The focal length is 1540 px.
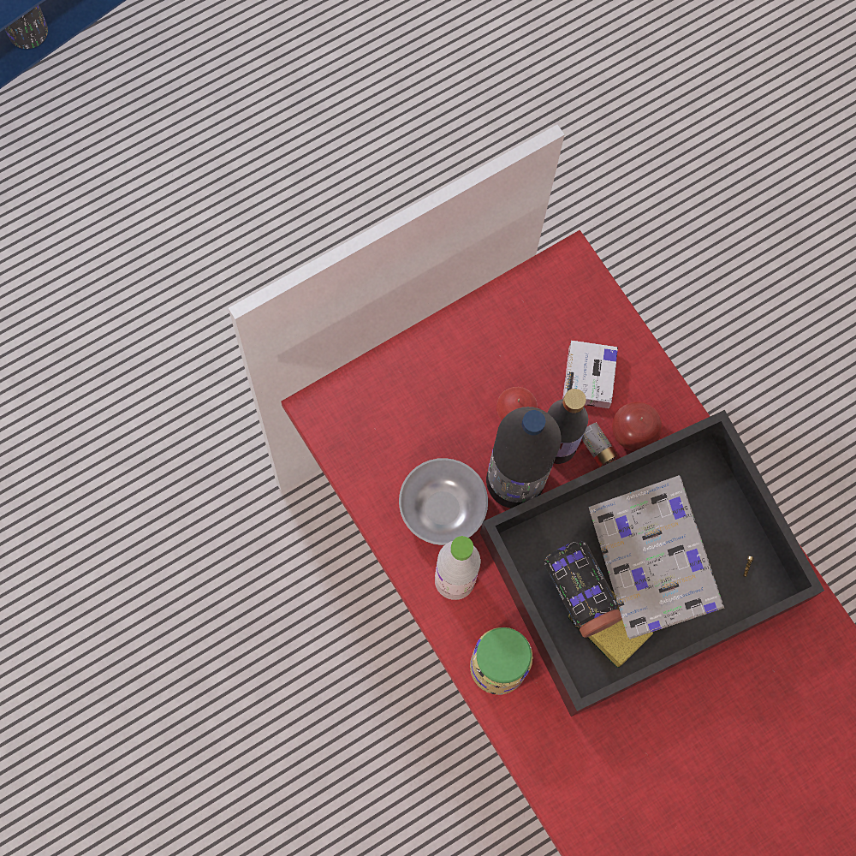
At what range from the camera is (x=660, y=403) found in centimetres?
235.8

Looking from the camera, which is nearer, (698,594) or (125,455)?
(698,594)

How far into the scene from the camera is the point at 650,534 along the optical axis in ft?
7.218

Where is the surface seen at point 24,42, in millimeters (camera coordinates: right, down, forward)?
(-899, -859, 3421)

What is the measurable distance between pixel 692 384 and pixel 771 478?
26.0 centimetres

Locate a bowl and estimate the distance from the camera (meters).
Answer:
(442,501), 2.301 meters

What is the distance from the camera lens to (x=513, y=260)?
2705mm

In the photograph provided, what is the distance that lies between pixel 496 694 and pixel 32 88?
6.362 feet

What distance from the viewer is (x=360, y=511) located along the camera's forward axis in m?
2.298

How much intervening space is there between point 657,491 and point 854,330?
128.7cm

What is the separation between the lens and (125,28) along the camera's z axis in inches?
137.20

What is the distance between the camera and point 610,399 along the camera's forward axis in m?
2.325

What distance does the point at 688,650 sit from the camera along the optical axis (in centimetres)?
217.6

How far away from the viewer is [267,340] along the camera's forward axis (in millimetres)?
2361

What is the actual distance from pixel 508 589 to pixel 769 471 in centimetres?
114.7

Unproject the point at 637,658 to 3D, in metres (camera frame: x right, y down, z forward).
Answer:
(0.305, 0.337, 2.243)

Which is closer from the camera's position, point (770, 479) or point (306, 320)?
point (306, 320)

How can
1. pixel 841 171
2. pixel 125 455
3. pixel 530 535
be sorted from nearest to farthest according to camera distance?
pixel 530 535 → pixel 125 455 → pixel 841 171
